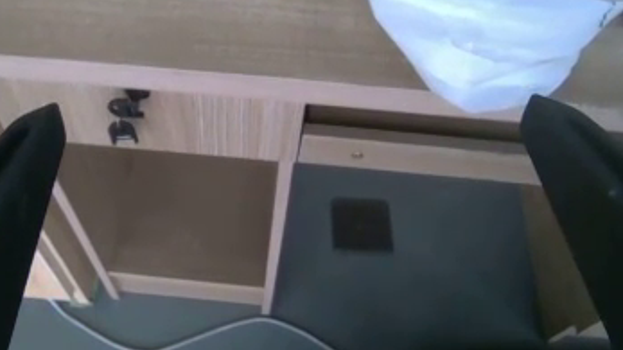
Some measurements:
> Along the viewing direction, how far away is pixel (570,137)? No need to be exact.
~12 cm.
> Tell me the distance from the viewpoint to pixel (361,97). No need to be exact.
~47 cm.
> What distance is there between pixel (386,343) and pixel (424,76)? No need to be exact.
~78 cm.
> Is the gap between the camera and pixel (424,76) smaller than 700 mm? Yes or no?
Yes.
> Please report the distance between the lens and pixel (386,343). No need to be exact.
~112 cm.
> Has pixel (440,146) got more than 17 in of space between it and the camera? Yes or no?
Yes.
